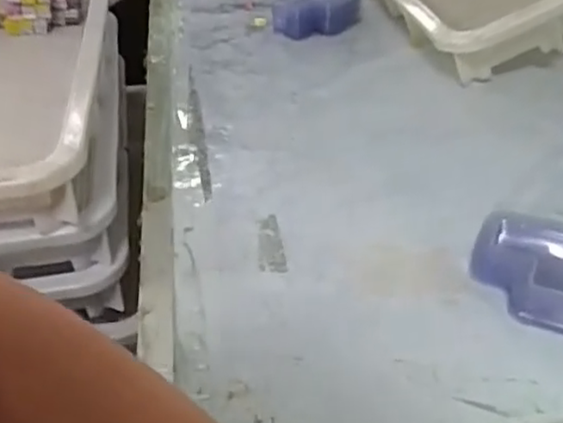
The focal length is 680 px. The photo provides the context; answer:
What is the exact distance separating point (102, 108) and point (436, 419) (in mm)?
462

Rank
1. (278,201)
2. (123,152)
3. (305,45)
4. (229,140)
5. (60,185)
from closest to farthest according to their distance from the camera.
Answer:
(60,185) < (278,201) < (229,140) < (123,152) < (305,45)

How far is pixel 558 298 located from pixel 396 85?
37.5cm

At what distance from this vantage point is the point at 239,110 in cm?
73.2

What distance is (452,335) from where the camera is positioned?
46.1cm

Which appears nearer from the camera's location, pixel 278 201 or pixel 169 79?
pixel 278 201

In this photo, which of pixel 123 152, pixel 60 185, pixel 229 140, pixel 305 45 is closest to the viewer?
pixel 60 185

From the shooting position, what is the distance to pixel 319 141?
67.8cm

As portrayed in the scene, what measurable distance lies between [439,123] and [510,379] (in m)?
0.337

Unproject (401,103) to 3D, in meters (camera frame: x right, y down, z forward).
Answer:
(0.129, -0.115, 0.731)

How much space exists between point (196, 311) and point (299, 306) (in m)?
0.074

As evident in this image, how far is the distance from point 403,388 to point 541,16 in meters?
0.438

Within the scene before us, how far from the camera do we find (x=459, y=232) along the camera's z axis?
55.0cm

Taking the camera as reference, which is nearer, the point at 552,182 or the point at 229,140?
the point at 552,182

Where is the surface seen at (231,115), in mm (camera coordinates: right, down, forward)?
(-54, -103, 723)

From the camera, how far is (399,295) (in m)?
0.496

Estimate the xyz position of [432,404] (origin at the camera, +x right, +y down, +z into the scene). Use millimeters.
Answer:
(94, 120, 420)

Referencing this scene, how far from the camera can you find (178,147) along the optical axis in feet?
2.210

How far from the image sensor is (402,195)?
0.602m

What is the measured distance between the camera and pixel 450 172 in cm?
62.6

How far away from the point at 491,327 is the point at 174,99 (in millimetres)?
444

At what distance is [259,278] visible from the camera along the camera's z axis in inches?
20.16

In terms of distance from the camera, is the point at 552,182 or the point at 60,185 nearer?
the point at 60,185
